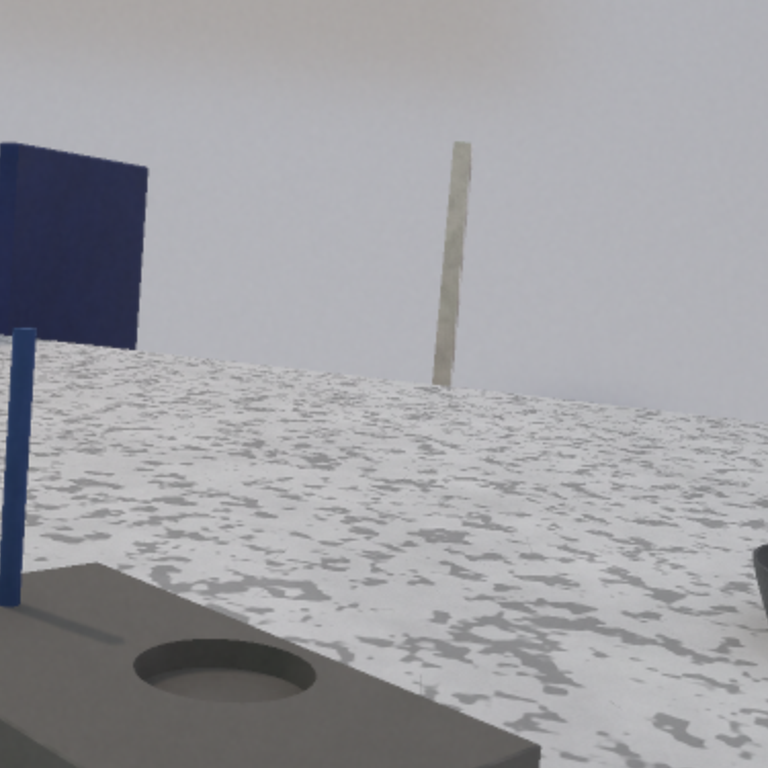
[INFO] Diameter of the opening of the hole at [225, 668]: 4.0 cm
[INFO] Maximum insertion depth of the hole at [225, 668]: 0.7 cm
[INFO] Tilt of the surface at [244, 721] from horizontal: 0 deg
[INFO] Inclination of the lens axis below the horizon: 6 deg
